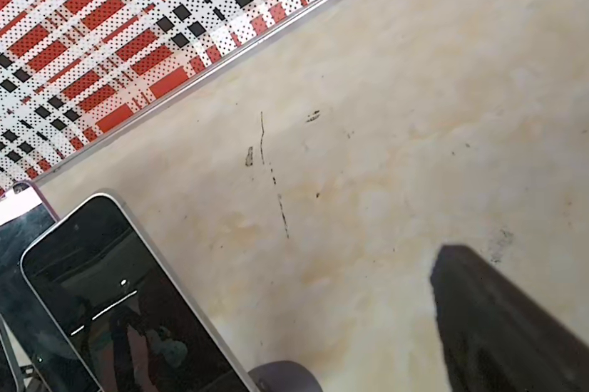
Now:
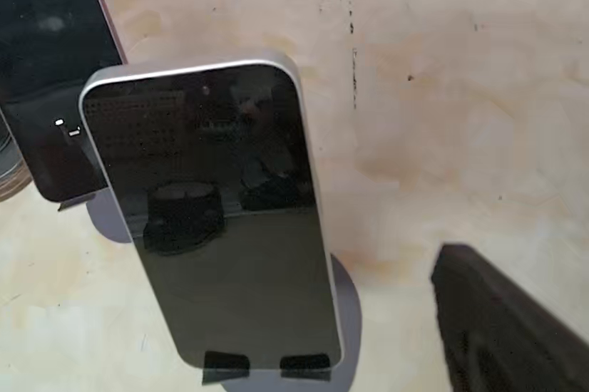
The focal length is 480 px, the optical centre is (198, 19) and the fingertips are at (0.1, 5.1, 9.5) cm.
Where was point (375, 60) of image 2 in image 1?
[293, 195]
